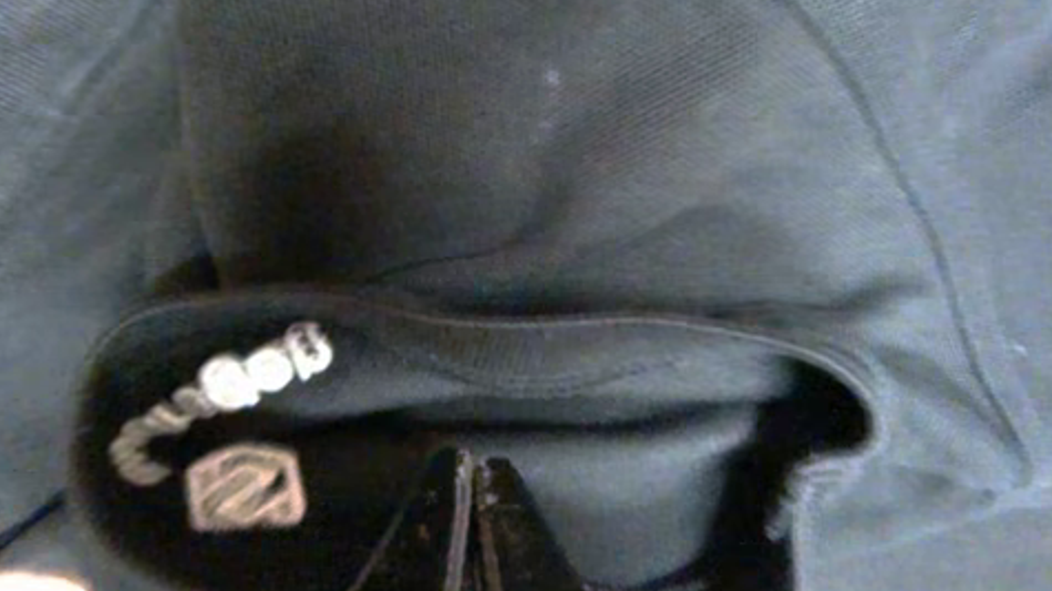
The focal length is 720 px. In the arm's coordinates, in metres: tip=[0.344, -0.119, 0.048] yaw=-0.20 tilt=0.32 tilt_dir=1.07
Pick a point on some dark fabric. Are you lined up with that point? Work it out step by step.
Dark fabric: at (559, 111)
Where the gripper would land: (455, 405)
Gap right in the image ≈ 0.015 m
Gap up in the image ≈ 0.050 m
Image right, in the arm's axes = (cos(yaw), sin(yaw)) = (cos(-0.20), sin(-0.20)) = (0.980, -0.199)
Image up, in the arm's axes = (-sin(yaw), cos(yaw)) = (0.199, 0.980)
Move = gap right × image right + gap up × image up = 0.015 × (0.980, -0.199) + 0.050 × (0.199, 0.980) = (0.025, 0.046) m
New position = tip + move = (0.344, -0.119) + (0.025, 0.046) = (0.369, -0.073) m
Length of the move = √(0.025² + 0.046²) = 0.052 m
Lined up (within 0.02 m)? 0.052 ≥ 0.02, so no
